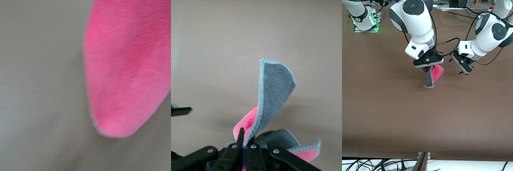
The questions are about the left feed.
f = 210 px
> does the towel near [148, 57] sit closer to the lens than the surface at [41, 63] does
yes
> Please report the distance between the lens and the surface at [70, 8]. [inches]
~16.4 inches
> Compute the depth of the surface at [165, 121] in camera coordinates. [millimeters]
~415 millimeters
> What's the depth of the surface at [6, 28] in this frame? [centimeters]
~37.6 centimeters
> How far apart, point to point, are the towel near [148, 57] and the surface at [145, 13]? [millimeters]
~35 millimeters
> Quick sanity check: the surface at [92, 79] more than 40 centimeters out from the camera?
no
